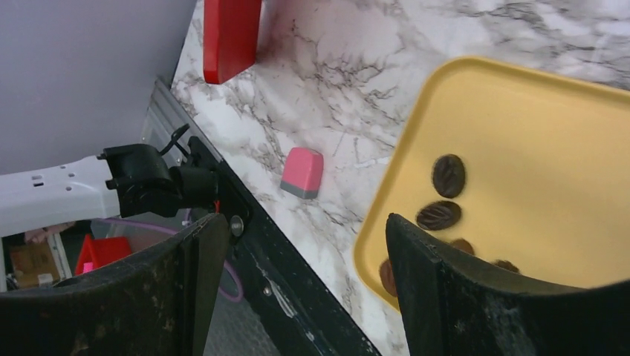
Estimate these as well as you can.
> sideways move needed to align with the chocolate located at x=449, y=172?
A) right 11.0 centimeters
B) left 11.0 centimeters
A
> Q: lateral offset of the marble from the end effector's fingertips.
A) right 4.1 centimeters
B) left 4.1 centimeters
A
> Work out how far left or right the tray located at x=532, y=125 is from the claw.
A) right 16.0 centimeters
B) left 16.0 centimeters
A
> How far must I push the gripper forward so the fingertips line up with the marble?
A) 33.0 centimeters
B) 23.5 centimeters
B
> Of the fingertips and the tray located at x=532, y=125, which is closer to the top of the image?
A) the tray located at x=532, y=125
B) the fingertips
A
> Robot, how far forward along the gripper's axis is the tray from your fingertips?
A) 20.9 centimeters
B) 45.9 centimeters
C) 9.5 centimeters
C
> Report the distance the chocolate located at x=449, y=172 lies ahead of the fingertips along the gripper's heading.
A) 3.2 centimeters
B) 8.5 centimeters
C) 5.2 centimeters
B
